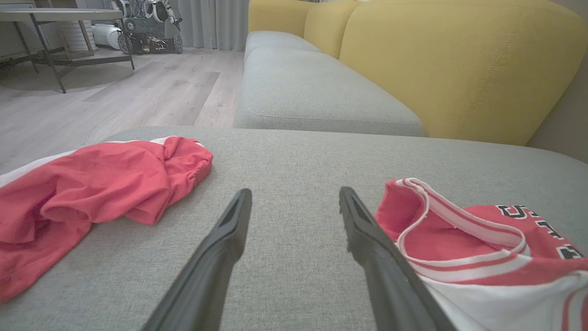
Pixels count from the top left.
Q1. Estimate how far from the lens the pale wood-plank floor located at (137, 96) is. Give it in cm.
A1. In camera coordinates, the pale wood-plank floor located at (137, 96) has a depth of 146.9 cm.

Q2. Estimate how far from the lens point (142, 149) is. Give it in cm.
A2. The depth of point (142, 149) is 23.6 cm.

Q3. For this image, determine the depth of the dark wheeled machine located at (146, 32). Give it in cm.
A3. Measured from the camera, the dark wheeled machine located at (146, 32) is 254.1 cm away.

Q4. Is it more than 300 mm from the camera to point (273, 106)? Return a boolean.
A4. True

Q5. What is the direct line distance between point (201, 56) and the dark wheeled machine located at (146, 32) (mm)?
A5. As the crow flies, point (201, 56) to the dark wheeled machine located at (146, 32) is 647 mm.

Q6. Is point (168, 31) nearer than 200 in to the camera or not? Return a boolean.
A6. True

